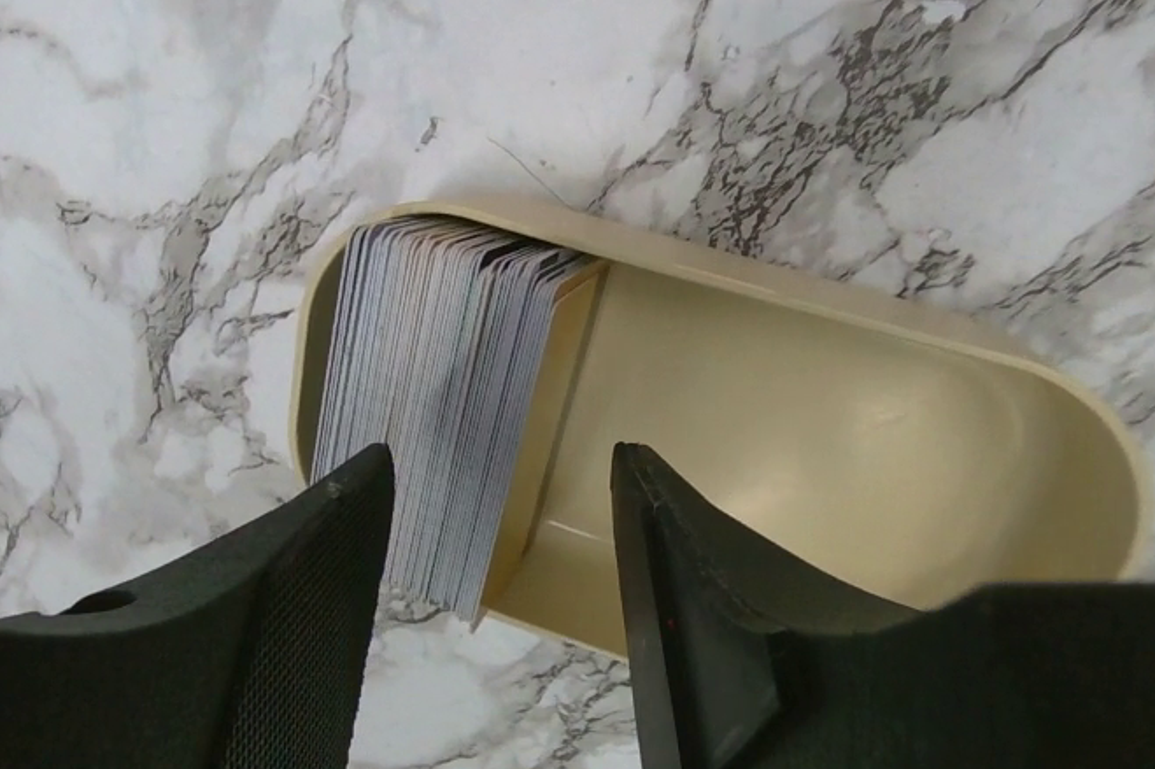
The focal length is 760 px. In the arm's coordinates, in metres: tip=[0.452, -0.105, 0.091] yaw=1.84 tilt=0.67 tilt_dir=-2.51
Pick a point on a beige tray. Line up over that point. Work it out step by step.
Beige tray: pixel (859, 419)
Spot straight below the gripper: (522, 438)
Offset right in the image ≈ 0.075 m
Offset up in the image ≈ -0.007 m, ignoring height (the point only appears above the landing spot because of the viewpoint)
Image right, in the arm's axes = (cos(yaw), sin(yaw)) = (cos(1.84), sin(1.84)) = (-0.266, 0.964)
Image up, in the arm's axes = (-sin(yaw), cos(yaw)) = (-0.964, -0.266)
Move = offset right × image right + offset up × image up = 0.075 × (-0.266, 0.964) + (-0.007) × (-0.964, -0.266) = (-0.013, 0.074) m
Target = tip + move = (0.452, -0.105) + (-0.013, 0.074) = (0.439, -0.031) m
Distance to move = √((-0.013)² + 0.074²) = 0.075 m
Lined up already (within 0.02 m)? 0.075 ≥ 0.02, so no
